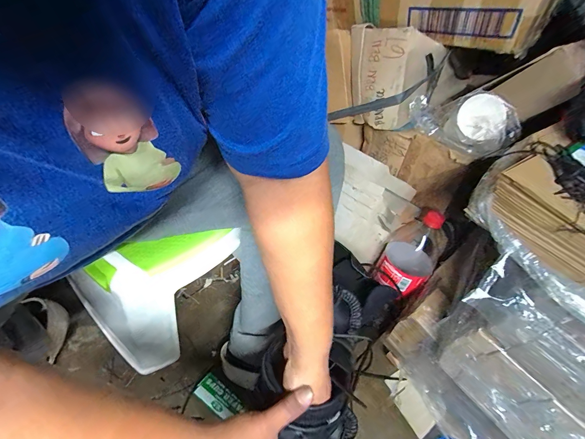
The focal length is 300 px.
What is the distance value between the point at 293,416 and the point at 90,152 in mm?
308

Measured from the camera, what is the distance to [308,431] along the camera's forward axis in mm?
338

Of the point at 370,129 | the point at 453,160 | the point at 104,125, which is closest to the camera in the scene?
the point at 104,125

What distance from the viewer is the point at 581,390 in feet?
1.016

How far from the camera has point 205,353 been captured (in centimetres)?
57.9

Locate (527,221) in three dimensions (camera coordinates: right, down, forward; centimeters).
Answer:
(24.5, 0.3, 31.8)

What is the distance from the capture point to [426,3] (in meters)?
0.484

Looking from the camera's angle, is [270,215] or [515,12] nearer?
[270,215]

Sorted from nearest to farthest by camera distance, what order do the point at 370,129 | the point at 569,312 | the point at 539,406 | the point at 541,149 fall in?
the point at 569,312 → the point at 539,406 → the point at 541,149 → the point at 370,129

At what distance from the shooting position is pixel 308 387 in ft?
1.065

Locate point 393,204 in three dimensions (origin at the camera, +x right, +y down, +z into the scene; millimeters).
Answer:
(202, -29, 609)

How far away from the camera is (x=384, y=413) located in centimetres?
58.0

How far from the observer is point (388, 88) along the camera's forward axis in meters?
0.542

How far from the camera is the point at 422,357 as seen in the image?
0.499 metres

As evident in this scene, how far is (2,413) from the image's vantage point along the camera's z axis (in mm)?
176

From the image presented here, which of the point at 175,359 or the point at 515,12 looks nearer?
the point at 515,12

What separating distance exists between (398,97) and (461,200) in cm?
21.6

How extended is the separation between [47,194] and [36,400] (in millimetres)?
143

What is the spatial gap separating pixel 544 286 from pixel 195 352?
553 millimetres

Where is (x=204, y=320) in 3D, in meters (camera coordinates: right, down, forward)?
(-0.186, 0.214, 0.620)

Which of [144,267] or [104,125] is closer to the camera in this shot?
[104,125]

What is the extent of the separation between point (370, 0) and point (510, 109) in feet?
0.969

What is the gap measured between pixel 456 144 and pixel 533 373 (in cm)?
34.4
